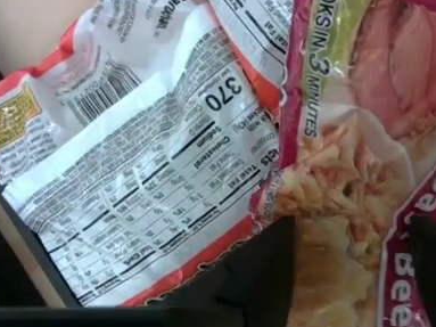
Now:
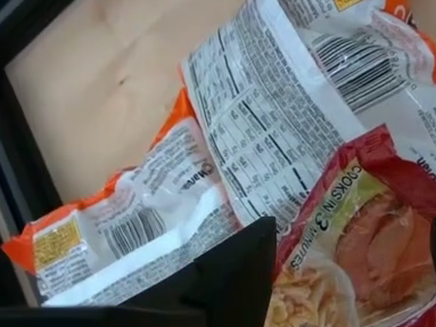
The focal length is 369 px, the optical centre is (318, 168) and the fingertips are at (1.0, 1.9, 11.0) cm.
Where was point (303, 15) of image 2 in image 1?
out of view
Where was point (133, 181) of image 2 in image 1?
[95, 25]
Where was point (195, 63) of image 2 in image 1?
out of view
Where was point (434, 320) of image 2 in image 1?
out of view
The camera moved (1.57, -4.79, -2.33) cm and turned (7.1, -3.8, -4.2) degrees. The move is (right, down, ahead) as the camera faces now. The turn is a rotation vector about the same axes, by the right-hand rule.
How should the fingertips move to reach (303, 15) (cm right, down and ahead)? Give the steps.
In image 1: out of view, so can't triangulate
Depth by eye ≈ 12.8 cm
Right of the camera = (x - centre x) · depth / focal length = (303 - 318) · 12.8 / 369 = -0.5 cm
Down from the camera = (y - centre y) · depth / focal length = (15 - 168) · 12.8 / 369 = -5.3 cm
Offset = (right, down, depth) - fingertips = (-0.5, -5.3, 12.8) - (1.0, 1.9, 11.0) = (-1.5, -7.2, 1.8) cm
Is that point where the fingertips would close? no
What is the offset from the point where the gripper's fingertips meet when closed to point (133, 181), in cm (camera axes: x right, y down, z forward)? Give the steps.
In image 1: (95, 25)
Lens distortion: small
Corrected for the turn = (95, 25) rotated by (-7.1, 3.8, 4.2) degrees = (144, 66)
Parallax in y = 66 - 181 = -115 px
Pixels from centre = 66 - 168 = -102 px
Depth = (focal length · move down - pixels from centre · move ahead) / parallax = (369 · (-4.79) - (-102) · (-2.33)) / (-115) = (-1767.51 - 237.66) / (-115) = -2005.17 / (-115) = 17.4 cm
Right of the camera = (x - centre x) · depth / focal length = (133 - 318) · 17.4 / 369 = -8.7 cm
Down from the camera = (y - centre y) · depth / focal length = (181 - 168) · 17.4 / 369 = 0.6 cm
Offset = (right, down, depth) - fingertips = (-8.7, 0.6, 17.4) - (1.0, 1.9, 11.0) = (-9.7, -1.3, 6.4) cm
Is that point where the fingertips would close? no
